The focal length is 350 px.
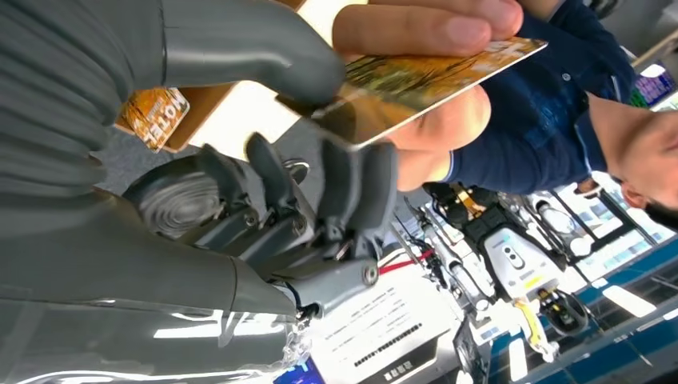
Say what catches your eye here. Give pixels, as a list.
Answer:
- card [416,81]

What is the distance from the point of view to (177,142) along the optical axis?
241mm
